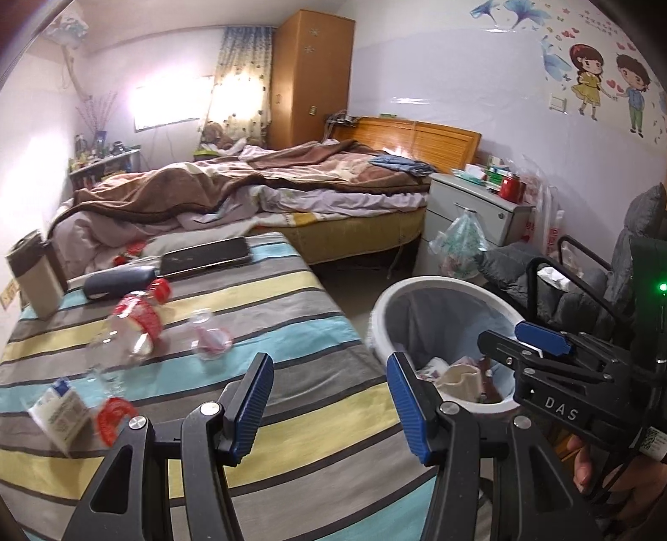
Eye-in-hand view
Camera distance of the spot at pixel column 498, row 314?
Estimated at 341 millimetres.
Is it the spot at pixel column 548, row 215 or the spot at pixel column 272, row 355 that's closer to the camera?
The spot at pixel column 272, row 355, it seems.
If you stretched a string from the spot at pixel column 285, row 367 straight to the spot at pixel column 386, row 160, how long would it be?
It comes to 1188 millimetres.
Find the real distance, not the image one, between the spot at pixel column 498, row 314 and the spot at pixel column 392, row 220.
739 millimetres
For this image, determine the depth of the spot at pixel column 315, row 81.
It's 1846 millimetres away.
